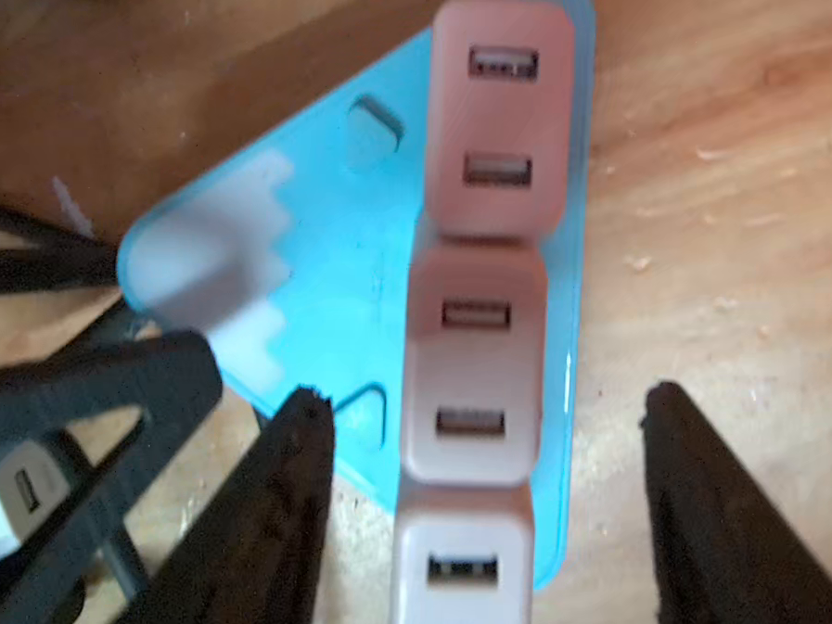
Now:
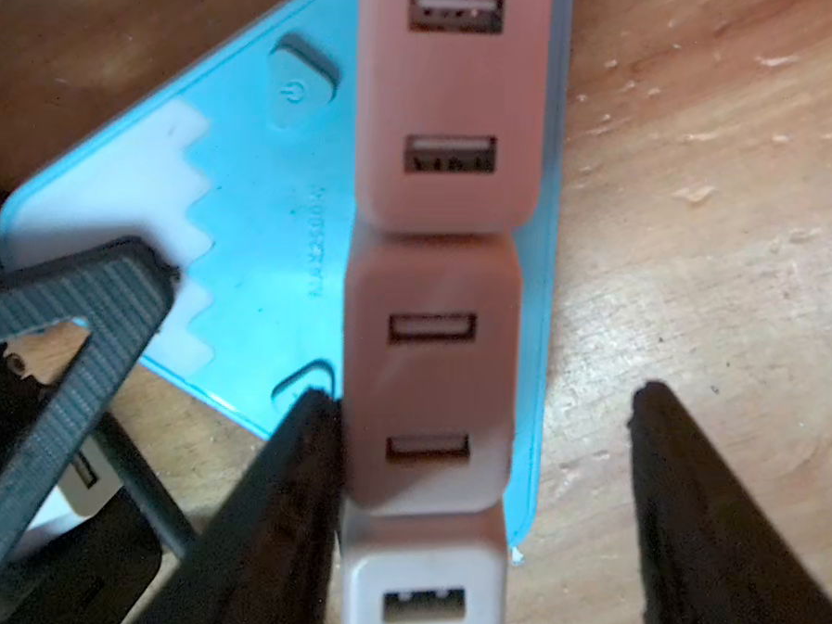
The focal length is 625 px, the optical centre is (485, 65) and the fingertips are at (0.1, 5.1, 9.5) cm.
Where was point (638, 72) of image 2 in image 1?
[599, 153]
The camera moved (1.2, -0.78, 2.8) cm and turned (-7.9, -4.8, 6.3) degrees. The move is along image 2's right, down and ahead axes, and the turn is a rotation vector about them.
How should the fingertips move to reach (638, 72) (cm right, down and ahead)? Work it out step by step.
In image 1: (599, 153)
Lens distortion: small, but non-square pixels can throw off triangulation
Estimated depth ≈ 15.5 cm
Right of the camera = (x - centre x) × depth / focal length = (638 - 485) × 15.5 / 625 = 3.8 cm
Down from the camera = (y - centre y) × depth / focal length = (72 - 65) × 15.5 / 625 = 0.2 cm
From the fingertips = (right, down, depth) - fingertips = (3.8, 0.2, 15.5) - (0.1, 5.1, 9.5) = (3.7, -4.9, 6.0) cm
Between the fingers? no
